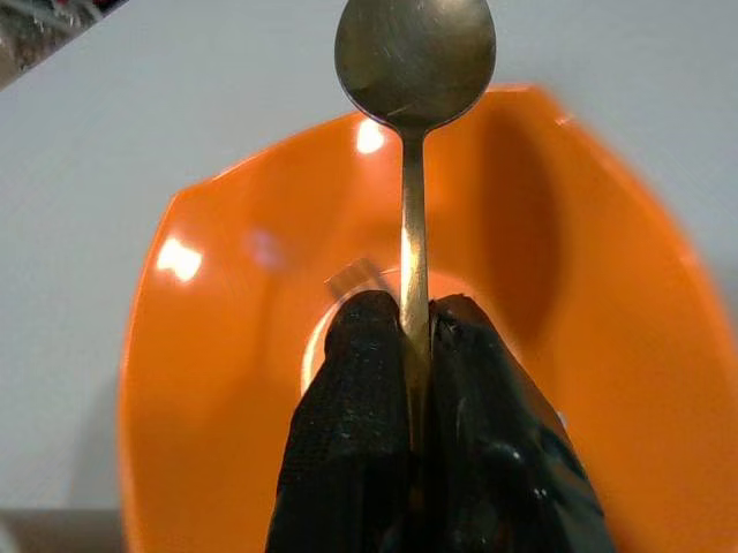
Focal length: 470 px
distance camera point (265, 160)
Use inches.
The camera sees point (265, 160) at a depth of 7.5 in.
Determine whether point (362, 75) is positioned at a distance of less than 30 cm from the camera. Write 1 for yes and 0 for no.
1
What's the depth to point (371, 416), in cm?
Point (371, 416) is at a depth of 6.0 cm.
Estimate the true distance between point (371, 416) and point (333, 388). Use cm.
Point (333, 388) lies at a distance from point (371, 416) of about 0.8 cm.
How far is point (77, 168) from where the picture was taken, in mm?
Relative to the camera, point (77, 168) sits at a depth of 336 mm.
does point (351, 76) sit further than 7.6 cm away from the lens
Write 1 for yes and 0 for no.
1
